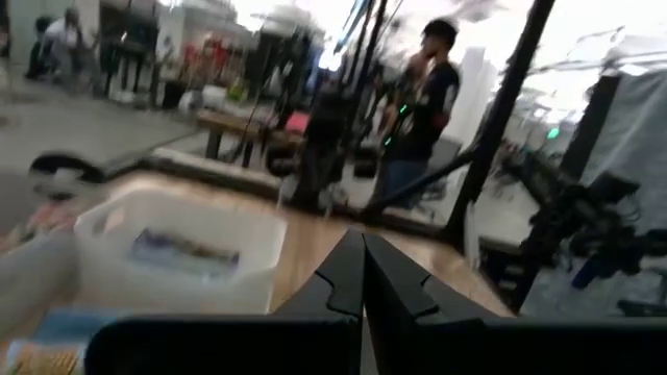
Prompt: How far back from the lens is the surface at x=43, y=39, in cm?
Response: Approx. 382.3 centimeters.

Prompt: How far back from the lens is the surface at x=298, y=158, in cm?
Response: Approx. 59.4 centimeters.

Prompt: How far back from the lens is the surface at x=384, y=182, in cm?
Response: Approx. 216.3 centimeters.

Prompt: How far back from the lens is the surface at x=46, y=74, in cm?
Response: Approx. 393.6 centimeters.

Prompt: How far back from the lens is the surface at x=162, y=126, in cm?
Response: Approx. 376.2 centimeters.

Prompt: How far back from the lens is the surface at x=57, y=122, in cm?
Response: Approx. 311.5 centimeters.

